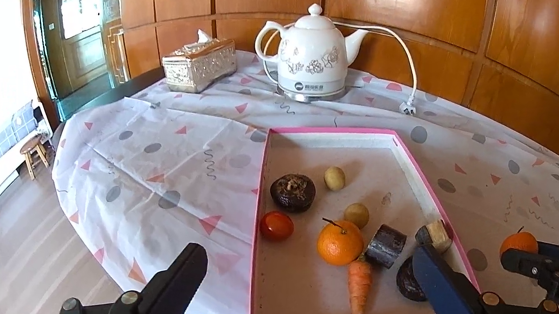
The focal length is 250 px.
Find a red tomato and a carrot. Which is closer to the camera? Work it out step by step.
Red tomato: pixel (275, 225), depth ≈ 21.7 cm
Carrot: pixel (359, 288), depth ≈ 18.0 cm
Comparison: 18.0 < 21.7
Closer: carrot
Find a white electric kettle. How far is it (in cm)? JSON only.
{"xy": [311, 57], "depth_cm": 42.8}
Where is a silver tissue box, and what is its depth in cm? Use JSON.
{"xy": [198, 64], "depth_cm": 48.7}
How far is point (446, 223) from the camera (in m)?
0.221
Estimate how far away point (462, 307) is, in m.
0.062
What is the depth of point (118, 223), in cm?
22.9
